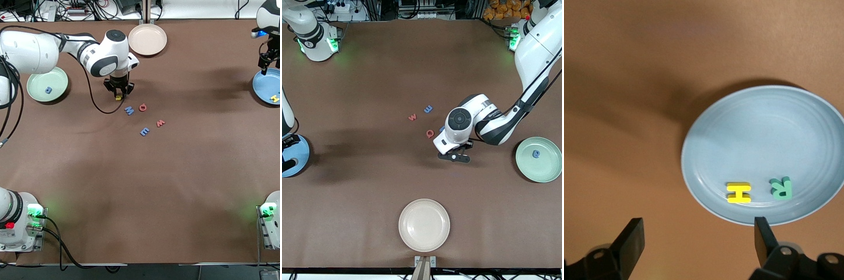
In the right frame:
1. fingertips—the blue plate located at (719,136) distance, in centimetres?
12.2
